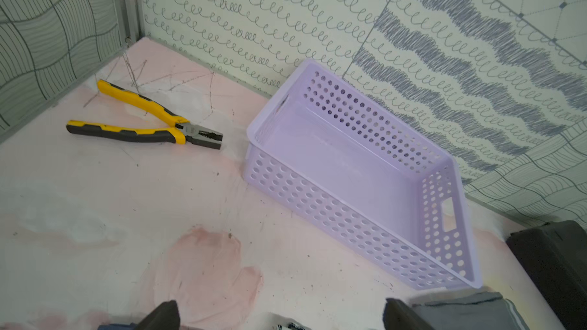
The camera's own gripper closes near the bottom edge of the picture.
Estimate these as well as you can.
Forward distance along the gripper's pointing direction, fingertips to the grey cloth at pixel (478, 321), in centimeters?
The grey cloth at pixel (478, 321): 14.7 cm.

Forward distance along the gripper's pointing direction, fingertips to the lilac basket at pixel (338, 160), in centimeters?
The lilac basket at pixel (338, 160): 32.7 cm.

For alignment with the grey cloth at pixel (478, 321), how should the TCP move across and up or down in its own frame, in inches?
The in-plane displacement from the gripper axis to the grey cloth at pixel (478, 321) amounts to 11.7 in to the right and 8.9 in down.

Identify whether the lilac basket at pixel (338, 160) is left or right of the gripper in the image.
The answer is right.

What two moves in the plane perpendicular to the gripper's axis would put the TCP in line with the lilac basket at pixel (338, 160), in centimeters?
Go 10.5 cm to the right and 5.0 cm down.

